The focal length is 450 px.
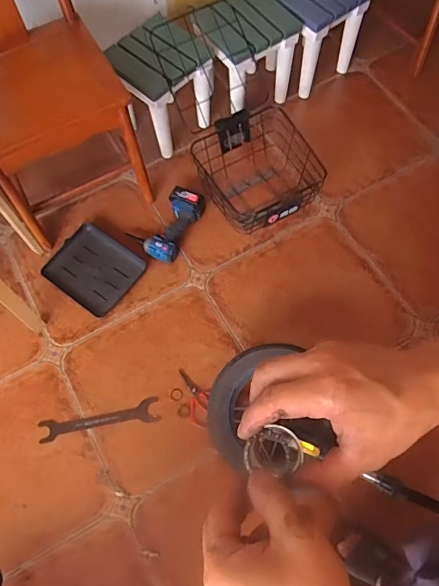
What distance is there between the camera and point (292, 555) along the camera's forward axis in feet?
0.790

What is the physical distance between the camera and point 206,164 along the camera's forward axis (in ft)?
4.847

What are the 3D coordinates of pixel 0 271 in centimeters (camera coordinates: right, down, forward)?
(-69.4, -6.1, 143.6)

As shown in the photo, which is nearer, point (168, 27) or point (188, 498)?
point (188, 498)

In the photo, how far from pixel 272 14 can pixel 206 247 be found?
73.3 cm

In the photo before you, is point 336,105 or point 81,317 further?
point 336,105

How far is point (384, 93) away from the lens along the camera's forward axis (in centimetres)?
167.8

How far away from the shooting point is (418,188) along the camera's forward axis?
1492 millimetres

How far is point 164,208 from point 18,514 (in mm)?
983

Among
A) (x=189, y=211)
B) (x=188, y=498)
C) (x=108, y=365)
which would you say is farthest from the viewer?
(x=189, y=211)

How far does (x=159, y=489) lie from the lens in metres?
1.155

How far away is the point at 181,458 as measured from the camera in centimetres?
119.9

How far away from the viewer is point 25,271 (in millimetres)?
1411

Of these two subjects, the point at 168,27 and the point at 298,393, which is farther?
the point at 168,27

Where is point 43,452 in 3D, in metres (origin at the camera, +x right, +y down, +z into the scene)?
(-0.474, 0.432, 1.185)

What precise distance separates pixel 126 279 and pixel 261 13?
0.912m

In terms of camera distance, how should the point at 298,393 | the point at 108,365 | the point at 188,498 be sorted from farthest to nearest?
the point at 108,365 → the point at 188,498 → the point at 298,393

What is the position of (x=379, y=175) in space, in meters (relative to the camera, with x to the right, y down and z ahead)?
(0.532, -0.384, 1.560)

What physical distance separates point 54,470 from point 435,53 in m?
1.802

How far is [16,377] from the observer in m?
1.273

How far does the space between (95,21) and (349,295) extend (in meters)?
1.278

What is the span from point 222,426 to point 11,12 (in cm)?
118.7

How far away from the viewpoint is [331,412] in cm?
27.8
